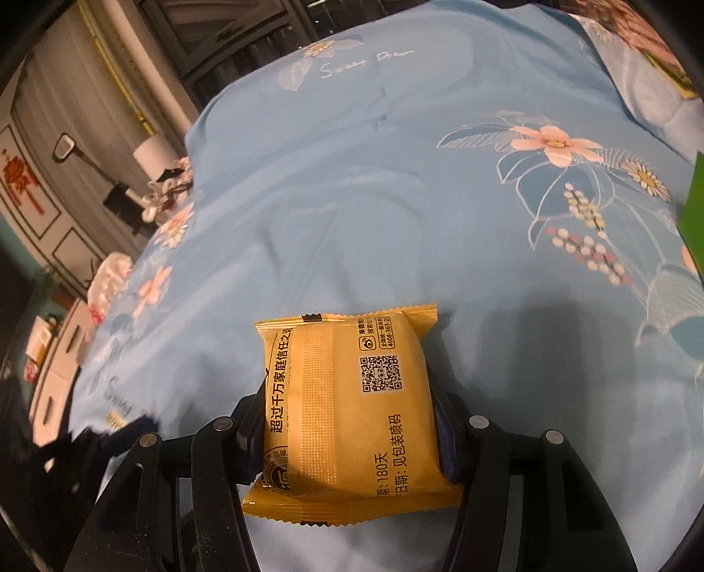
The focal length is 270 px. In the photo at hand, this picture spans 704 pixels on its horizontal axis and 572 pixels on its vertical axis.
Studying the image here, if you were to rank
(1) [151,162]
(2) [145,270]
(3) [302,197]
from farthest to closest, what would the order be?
1. (1) [151,162]
2. (2) [145,270]
3. (3) [302,197]

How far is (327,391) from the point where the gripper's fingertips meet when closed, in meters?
0.04

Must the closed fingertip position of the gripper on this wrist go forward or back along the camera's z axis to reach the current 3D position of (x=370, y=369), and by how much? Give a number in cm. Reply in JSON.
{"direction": "back", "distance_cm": 3.8}

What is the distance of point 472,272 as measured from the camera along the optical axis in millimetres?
137

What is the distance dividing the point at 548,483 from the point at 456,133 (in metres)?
0.32

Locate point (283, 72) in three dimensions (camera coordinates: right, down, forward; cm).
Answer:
(-13.3, -45.5, 38.7)

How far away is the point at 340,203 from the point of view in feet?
0.76

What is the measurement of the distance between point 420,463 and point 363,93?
0.50 m

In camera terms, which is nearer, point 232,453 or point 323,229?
point 232,453

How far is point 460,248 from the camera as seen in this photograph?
0.494ft

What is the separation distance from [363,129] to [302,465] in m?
0.40

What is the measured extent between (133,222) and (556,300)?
1501mm

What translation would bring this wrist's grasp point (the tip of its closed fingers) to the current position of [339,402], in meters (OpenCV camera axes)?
(-0.004, -0.004, -0.046)

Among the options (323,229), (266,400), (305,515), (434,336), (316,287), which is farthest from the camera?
(323,229)

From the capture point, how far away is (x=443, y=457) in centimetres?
7.0

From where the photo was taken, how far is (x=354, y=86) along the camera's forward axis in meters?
0.36

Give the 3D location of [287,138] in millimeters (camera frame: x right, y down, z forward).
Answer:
(-116, -304, 434)

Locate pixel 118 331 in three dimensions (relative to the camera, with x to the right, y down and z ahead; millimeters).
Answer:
(-318, 43, 271)

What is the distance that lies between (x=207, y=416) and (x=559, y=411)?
0.19m

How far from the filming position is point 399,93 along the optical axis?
13.53 inches

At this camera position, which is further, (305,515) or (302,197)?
(302,197)

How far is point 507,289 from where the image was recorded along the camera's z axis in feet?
0.40

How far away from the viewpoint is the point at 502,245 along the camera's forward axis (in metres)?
0.14

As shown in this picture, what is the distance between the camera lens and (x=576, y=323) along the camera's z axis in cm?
9.5

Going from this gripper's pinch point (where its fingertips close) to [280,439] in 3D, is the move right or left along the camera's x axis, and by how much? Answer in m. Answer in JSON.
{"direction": "left", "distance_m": 0.023}

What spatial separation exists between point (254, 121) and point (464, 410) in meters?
0.59

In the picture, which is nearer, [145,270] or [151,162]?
[145,270]
